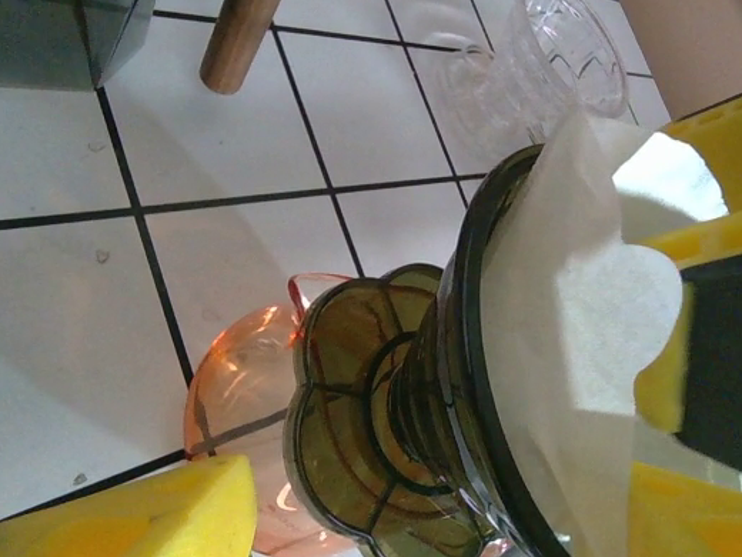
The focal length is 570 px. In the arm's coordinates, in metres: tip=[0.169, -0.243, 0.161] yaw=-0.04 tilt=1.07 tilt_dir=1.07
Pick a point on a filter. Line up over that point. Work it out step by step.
Filter: pixel (571, 317)
Spot straight below the gripper: (152, 513)
Offset right in the picture ≈ 0.006 m
Offset up in the picture ≈ 0.022 m
Picture right, in the arm's axes = (cos(yaw), sin(yaw)) = (cos(-0.04), sin(-0.04)) = (0.999, -0.040)
Picture up, in the arm's axes = (-sin(yaw), cos(yaw)) = (0.040, 0.999)
Move = offset right · picture right + offset up · picture up = 0.006 · (0.999, -0.040) + 0.022 · (0.040, 0.999) = (0.007, 0.022) m
New position = tip + move = (0.169, -0.243) + (0.007, 0.022) = (0.176, -0.221) m
Length of the move = √(0.007² + 0.022²) = 0.023 m
Lined up before moving (within 0.02 m)? 0.023 ≥ 0.02, so no
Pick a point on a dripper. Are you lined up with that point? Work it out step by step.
Dripper: pixel (385, 460)
Spot straight below the gripper: (152, 513)
Offset right in the picture ≈ 0.035 m
Offset up in the picture ≈ 0.011 m
Picture right, in the arm's axes = (cos(yaw), sin(yaw)) = (cos(-0.04), sin(-0.04)) = (0.999, -0.040)
Picture up, in the arm's axes = (-sin(yaw), cos(yaw)) = (0.040, 0.999)
Move = offset right · picture right + offset up · picture up = 0.035 · (0.999, -0.040) + 0.011 · (0.040, 0.999) = (0.035, 0.010) m
New position = tip + move = (0.169, -0.243) + (0.035, 0.010) = (0.204, -0.233) m
Length of the move = √(0.035² + 0.010²) = 0.036 m
Lined up (within 0.02 m)? 0.036 ≥ 0.02, so no
